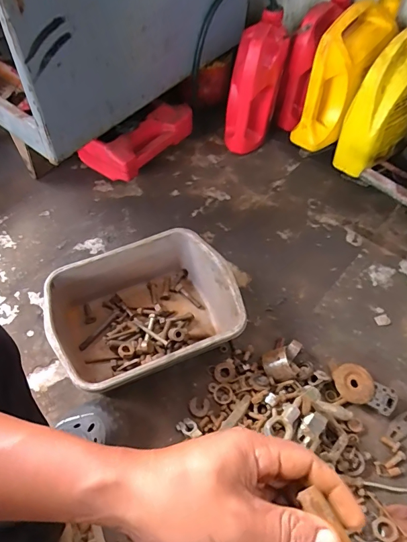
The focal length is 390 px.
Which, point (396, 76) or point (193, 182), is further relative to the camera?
point (193, 182)

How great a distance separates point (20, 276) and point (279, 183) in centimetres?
66.1

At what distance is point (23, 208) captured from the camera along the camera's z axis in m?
0.95

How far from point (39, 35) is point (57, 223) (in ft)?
1.42

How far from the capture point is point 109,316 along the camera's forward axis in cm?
79.1

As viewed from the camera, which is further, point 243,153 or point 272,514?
point 243,153

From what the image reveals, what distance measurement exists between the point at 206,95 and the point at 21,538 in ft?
3.48

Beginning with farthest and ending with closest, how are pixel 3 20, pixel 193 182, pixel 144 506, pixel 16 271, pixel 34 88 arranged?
pixel 193 182 > pixel 16 271 > pixel 34 88 > pixel 3 20 > pixel 144 506

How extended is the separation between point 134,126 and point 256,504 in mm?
868

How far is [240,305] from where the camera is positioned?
2.322 feet

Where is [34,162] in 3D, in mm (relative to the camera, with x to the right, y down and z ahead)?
(-423, -269, 951)

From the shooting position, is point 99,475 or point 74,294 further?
point 74,294

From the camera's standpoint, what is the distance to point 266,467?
232mm

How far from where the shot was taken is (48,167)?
0.98 m

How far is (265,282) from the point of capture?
0.87 metres

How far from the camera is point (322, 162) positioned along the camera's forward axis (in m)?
1.04

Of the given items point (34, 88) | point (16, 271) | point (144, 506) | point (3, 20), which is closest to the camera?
point (144, 506)

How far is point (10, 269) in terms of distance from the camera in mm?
847

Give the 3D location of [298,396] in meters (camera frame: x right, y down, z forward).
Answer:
(0.164, 0.225, 0.709)

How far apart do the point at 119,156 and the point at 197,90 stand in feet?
0.93

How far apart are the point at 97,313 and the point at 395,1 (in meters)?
0.86

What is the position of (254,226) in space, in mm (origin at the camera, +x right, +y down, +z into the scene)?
(114, -101, 947)

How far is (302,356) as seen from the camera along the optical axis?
781 millimetres
